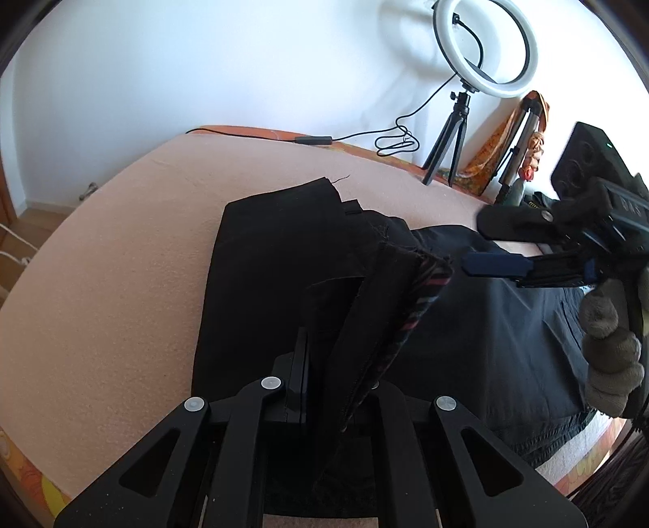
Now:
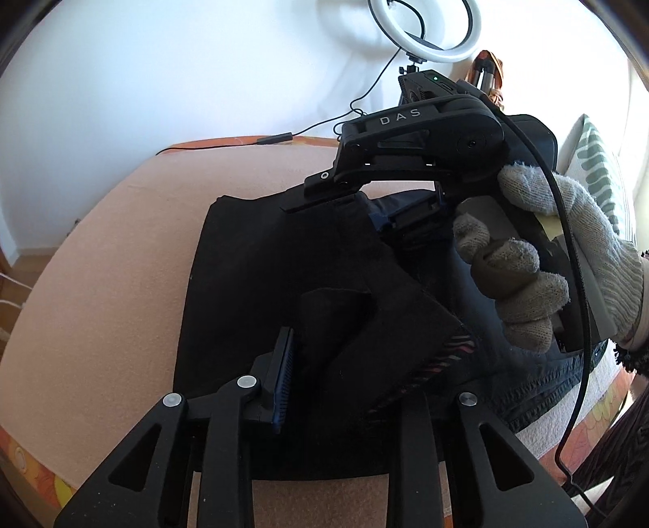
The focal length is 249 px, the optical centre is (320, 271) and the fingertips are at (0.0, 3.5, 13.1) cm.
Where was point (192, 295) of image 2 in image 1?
[211, 304]
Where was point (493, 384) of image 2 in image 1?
[504, 438]
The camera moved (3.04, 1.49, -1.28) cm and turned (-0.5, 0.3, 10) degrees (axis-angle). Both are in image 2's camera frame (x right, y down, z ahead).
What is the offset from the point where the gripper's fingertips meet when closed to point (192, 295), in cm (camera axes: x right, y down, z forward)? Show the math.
In image 1: (211, 304)
Lens distortion: too large to triangulate
Depth by eye ≈ 15.7 cm
Right of the camera ≈ -8.9 cm
Down from the camera ≈ 1.7 cm
From the fingertips = (right, down, depth) - fingertips = (-8.9, 1.7, 15.7) - (0.0, 3.5, 13.1) = (-8.9, -1.8, 2.6) cm
Between the fingers? no
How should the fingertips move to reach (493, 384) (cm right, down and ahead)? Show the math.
In image 1: (504, 438)
Lens distortion: too large to triangulate
Depth by eye ≈ 11.7 cm
Right of the camera ≈ 10.9 cm
Down from the camera ≈ 7.2 cm
From the fingertips = (right, down, depth) - fingertips = (10.9, 7.2, 11.7) - (0.0, 3.5, 13.1) = (10.9, 3.7, -1.4) cm
Between the fingers? no
